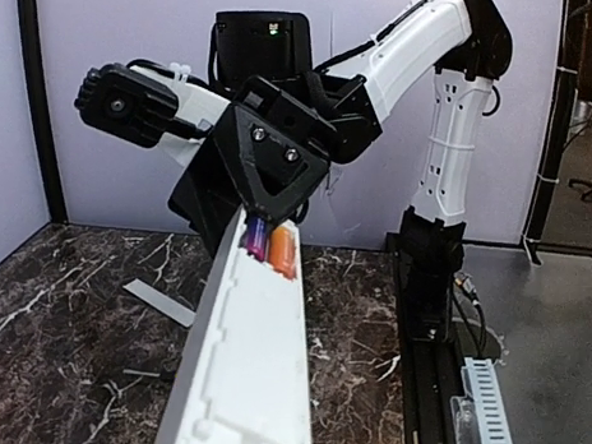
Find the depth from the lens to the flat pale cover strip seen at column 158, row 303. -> ~61.8 cm
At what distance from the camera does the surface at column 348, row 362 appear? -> ~52.9 cm
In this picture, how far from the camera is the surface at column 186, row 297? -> ~63.5 cm
